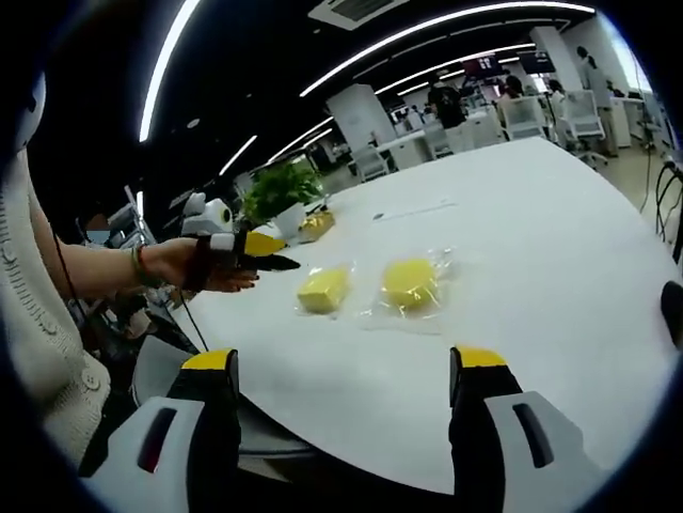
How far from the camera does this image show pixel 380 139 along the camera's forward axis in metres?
5.192

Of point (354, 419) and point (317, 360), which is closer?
point (354, 419)

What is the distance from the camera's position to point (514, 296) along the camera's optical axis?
22.3 cm

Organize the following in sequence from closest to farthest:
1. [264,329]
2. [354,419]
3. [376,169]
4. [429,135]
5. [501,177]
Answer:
1. [354,419]
2. [264,329]
3. [501,177]
4. [429,135]
5. [376,169]

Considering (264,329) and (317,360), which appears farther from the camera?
(264,329)

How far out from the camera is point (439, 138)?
105.88 inches

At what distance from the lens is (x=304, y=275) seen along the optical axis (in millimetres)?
604

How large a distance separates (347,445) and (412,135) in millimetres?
3668

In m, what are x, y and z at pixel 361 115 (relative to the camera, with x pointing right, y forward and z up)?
(0.468, 5.066, 3.549)

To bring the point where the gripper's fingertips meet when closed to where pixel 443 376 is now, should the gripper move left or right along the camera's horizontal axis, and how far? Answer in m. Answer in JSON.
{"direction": "right", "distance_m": 0.096}

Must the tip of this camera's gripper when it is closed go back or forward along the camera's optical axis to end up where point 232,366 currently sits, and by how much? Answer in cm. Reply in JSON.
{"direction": "back", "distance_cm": 4.0}

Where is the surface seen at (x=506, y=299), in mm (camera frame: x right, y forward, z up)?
(208, 229, -60)

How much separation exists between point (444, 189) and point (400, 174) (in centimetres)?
50.2

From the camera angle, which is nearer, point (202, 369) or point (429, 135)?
point (202, 369)

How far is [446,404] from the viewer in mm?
169

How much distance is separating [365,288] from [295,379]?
0.688 ft

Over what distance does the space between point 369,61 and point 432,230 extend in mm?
5580

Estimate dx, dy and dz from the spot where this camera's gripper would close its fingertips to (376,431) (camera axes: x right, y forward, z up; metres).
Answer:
(0.023, 0.050, -0.129)

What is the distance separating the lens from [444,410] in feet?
0.537

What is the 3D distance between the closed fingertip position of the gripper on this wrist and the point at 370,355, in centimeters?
17.2

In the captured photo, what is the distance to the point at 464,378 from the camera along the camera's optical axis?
73 mm

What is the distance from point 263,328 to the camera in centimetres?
46.6

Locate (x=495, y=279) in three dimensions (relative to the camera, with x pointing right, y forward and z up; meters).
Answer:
(0.216, 0.265, -0.038)

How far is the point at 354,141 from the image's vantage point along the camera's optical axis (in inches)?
208.66

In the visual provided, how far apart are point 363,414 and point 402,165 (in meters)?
3.367

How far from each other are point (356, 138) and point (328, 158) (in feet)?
3.027

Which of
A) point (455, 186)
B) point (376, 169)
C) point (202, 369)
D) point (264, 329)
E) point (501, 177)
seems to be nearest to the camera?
point (202, 369)
